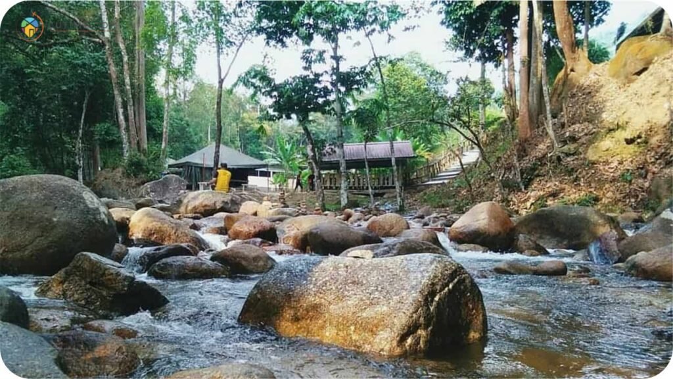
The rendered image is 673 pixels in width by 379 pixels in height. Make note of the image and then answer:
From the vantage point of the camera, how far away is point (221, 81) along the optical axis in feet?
63.9

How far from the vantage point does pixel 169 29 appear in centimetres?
2016

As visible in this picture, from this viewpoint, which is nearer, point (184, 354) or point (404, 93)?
point (184, 354)

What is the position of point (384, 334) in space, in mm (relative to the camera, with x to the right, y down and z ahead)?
(283, 861, 2781)

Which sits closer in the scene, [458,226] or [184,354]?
[184,354]

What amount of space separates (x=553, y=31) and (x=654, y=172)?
27.8 ft

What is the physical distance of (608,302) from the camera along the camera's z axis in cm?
423

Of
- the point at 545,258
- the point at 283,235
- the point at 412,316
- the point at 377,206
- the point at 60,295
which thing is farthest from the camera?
the point at 377,206

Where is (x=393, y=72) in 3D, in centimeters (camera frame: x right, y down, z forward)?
(287, -593, 2366)

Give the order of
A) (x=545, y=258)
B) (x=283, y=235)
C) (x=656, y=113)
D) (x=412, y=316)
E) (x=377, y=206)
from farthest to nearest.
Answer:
(x=377, y=206) > (x=656, y=113) > (x=283, y=235) > (x=545, y=258) > (x=412, y=316)

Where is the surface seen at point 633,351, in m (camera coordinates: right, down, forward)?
(1.88, 1.02, 2.96)

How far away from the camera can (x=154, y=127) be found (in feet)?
71.2

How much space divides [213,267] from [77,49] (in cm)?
1201

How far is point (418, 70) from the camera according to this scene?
105 ft

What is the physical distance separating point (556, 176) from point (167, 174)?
481 inches

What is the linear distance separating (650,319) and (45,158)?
13.3m

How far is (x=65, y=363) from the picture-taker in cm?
235

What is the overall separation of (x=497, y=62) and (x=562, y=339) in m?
16.9

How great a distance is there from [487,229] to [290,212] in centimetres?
550

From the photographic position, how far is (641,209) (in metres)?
9.18

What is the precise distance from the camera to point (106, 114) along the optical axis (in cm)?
1608

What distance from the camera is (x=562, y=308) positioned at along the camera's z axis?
4031mm

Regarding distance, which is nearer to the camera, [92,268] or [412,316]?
[412,316]
